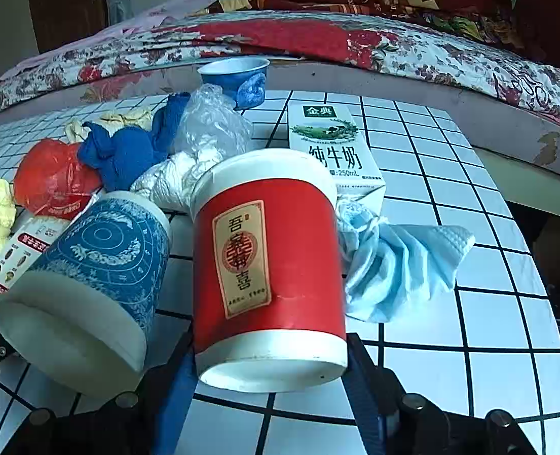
Between the red paper cup at (265, 266) and the blue tissue at (402, 256), the distance is seven centimetres.
Between the upright blue cup at (239, 79) and the blue tissue at (402, 256), the more distant from the lens is the upright blue cup.
A string stretched from the blue patterned paper cup at (92, 276) to the spot at pixel (328, 147) would measure fifteen centimetres.
From the lens, the green milk carton at (331, 150) is about nineteen centimetres away.
The real-world distance between the green milk carton at (331, 150) and the bed at (417, 48) is approximately thirty-six centimetres.
From the lens, the bed at (417, 48) is about forty centimetres away.
